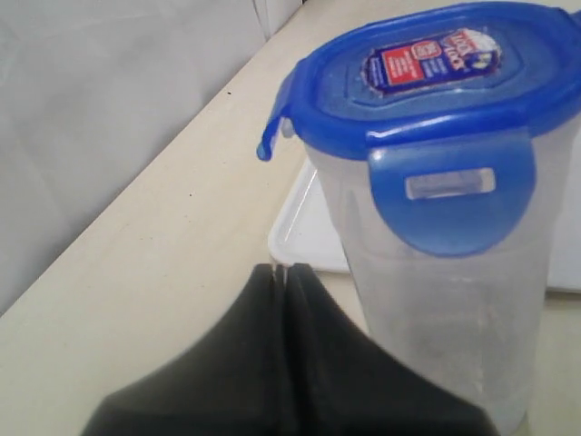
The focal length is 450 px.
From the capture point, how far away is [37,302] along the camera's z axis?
1.220ft

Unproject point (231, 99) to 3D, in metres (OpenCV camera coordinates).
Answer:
(-0.076, -0.132, 0.602)

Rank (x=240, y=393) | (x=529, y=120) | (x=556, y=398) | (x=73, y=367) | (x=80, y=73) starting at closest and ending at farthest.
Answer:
(x=240, y=393)
(x=529, y=120)
(x=556, y=398)
(x=73, y=367)
(x=80, y=73)

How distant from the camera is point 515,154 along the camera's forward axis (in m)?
0.10

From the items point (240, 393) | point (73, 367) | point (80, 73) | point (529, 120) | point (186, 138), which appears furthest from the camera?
point (186, 138)

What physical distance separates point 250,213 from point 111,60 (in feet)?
0.79

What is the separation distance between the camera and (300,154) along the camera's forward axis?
44.4cm

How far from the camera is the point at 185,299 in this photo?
0.33 m

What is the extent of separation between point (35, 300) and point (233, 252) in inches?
6.81

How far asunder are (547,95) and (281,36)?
0.70 meters

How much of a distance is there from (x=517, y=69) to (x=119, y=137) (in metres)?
0.45

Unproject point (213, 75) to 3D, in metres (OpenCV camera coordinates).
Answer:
(-0.106, -0.172, 0.632)

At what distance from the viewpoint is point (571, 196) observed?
303mm

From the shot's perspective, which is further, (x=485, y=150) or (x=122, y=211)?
(x=122, y=211)

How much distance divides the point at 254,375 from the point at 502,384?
155 millimetres

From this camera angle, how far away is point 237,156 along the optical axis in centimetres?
47.4

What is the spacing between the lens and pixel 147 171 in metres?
0.50

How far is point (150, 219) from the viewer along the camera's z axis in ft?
1.39

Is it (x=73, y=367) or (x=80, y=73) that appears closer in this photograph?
(x=73, y=367)

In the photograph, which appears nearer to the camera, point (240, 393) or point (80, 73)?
point (240, 393)

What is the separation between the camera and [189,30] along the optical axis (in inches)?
23.16

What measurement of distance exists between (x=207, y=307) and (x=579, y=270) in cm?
23.4

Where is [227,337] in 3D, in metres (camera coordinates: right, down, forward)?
(-0.011, 0.025, 0.081)
